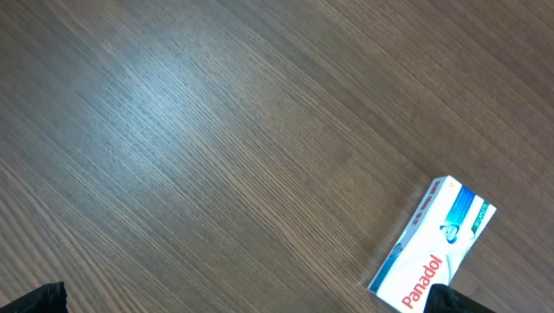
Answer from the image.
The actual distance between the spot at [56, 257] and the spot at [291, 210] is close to 20.2 cm.
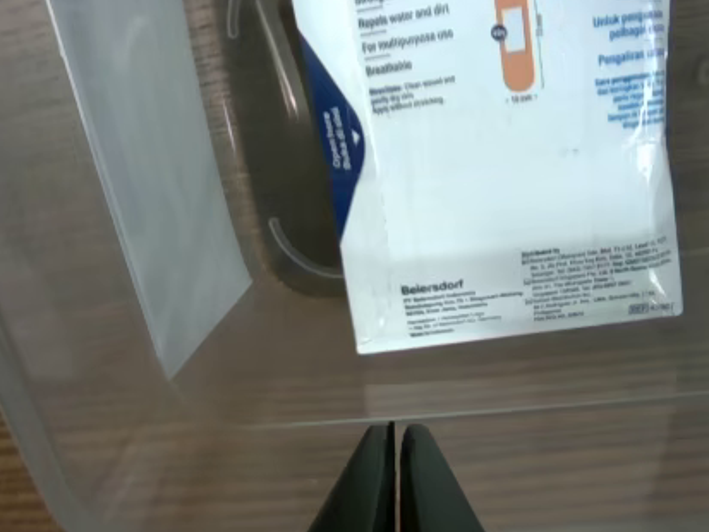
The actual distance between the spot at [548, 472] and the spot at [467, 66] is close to 15.4 cm.
